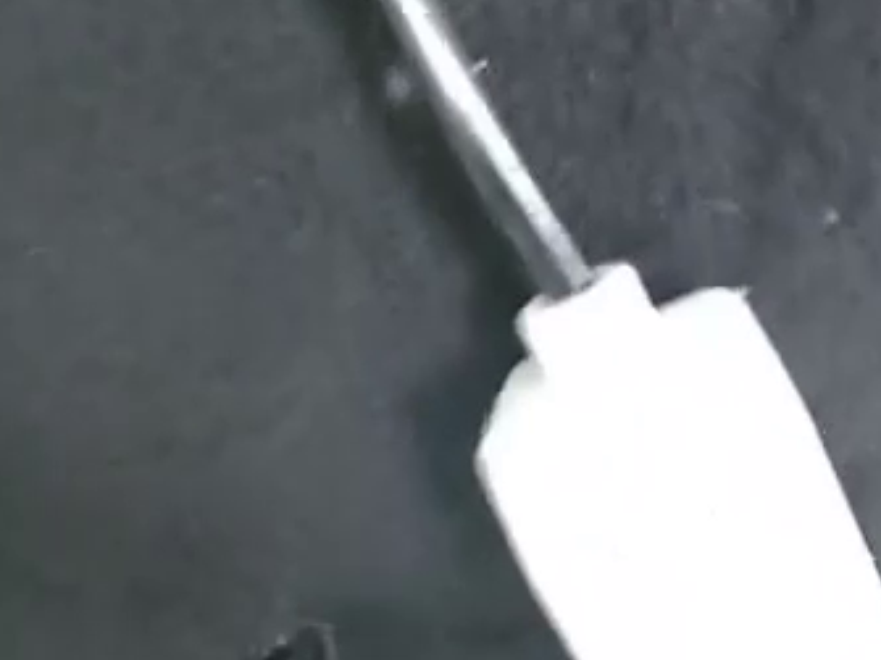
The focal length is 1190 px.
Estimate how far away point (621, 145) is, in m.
0.125
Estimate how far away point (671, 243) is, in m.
0.129
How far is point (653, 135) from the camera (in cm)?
12.4
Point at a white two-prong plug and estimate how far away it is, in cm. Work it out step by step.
Location: (690, 521)
Endpoints: (502, 525), (820, 439)
Size in pixels = sqrt((820 - 502)^2 + (525 - 439)^2) = 329 px
Actual size ≈ 3.5 cm
Depth = focal length * actual size / size in pixels = 1190 * 3.5 / 329 = 12.7 cm
